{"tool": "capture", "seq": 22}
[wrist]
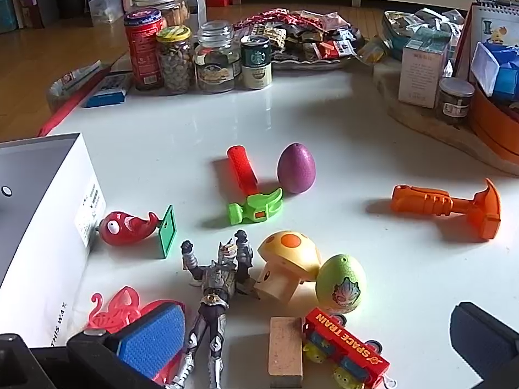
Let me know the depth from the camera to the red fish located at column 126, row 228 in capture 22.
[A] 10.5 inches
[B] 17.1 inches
B
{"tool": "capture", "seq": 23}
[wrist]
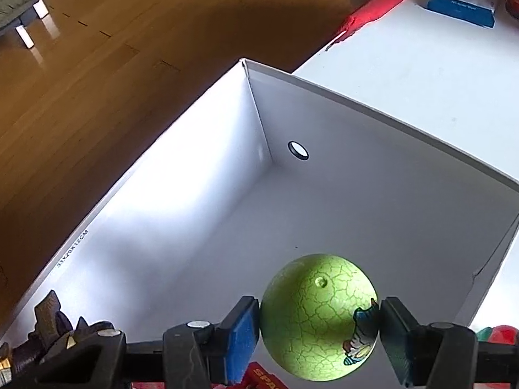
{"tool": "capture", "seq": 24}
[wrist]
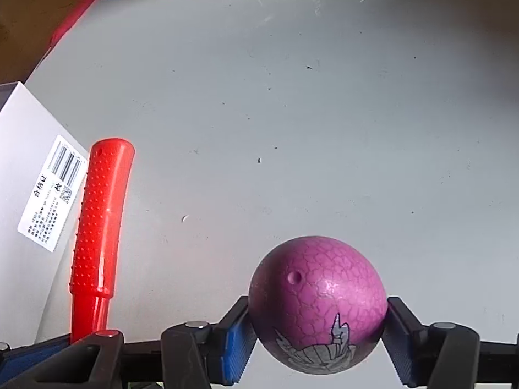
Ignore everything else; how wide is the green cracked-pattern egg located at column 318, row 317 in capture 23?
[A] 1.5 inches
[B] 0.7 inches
A
